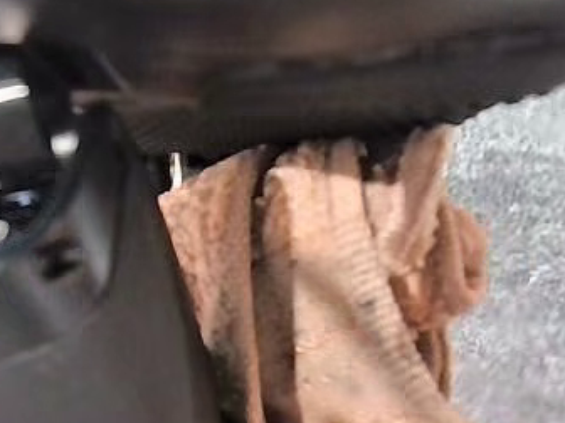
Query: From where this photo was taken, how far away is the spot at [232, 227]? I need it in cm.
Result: 7.9 cm.
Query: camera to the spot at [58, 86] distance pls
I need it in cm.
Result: 5.9 cm.
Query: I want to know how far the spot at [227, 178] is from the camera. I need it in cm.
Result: 8.1 cm.
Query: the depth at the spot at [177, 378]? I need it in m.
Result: 0.070 m.
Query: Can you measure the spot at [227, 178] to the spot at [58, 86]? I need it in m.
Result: 0.029 m.
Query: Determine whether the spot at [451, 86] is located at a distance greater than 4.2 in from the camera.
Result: No.
